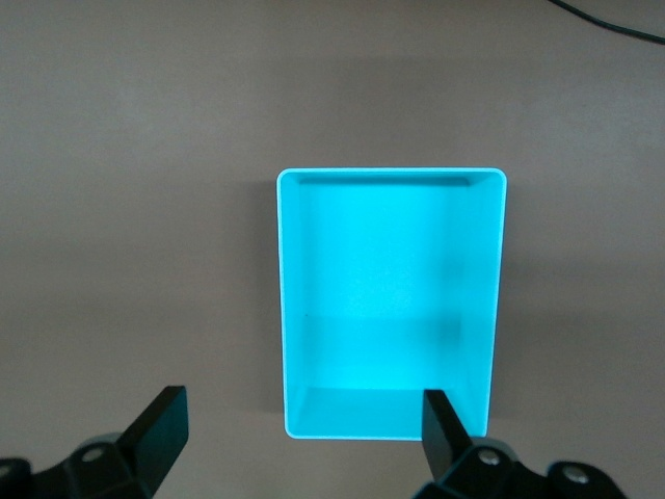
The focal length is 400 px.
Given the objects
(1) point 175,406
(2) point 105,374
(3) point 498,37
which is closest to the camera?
(1) point 175,406

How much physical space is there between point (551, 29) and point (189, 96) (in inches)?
17.69

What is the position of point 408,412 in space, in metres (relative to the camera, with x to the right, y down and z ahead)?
(0.095, 0.207, 0.515)

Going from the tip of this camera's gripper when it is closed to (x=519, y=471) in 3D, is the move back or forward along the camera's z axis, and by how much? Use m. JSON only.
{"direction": "back", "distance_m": 0.062}

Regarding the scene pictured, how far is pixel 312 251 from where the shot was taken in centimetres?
53.4

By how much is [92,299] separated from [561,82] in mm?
683

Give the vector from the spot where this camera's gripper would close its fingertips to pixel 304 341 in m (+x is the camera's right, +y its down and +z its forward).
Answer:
(-0.031, 0.065, 0.391)

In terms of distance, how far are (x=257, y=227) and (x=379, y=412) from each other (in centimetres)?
28.9

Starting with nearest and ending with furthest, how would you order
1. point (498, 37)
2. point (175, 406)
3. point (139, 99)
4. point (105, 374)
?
point (175, 406) < point (498, 37) < point (139, 99) < point (105, 374)

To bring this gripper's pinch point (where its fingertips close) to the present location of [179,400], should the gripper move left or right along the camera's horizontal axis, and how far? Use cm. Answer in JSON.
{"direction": "left", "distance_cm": 4.6}

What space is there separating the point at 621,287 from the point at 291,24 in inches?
21.37

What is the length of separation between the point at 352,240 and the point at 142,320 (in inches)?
12.57

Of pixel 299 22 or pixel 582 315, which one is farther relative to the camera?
pixel 582 315

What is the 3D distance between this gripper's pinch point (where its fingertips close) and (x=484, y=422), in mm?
357

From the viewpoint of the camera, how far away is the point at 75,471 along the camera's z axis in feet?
0.326

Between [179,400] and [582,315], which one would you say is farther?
[582,315]

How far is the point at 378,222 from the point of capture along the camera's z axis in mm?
524

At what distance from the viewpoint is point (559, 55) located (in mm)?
480

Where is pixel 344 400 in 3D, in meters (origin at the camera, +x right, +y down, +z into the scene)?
(0.013, 0.201, 0.539)

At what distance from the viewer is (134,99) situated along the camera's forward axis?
512 millimetres

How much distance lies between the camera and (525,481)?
101 millimetres

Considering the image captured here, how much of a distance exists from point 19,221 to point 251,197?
329mm

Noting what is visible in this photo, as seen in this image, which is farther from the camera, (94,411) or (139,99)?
(94,411)

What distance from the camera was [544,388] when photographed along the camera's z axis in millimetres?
558

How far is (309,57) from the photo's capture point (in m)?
0.493

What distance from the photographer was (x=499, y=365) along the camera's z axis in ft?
1.820

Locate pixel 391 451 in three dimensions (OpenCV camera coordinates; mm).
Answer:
(83, 295, 589)
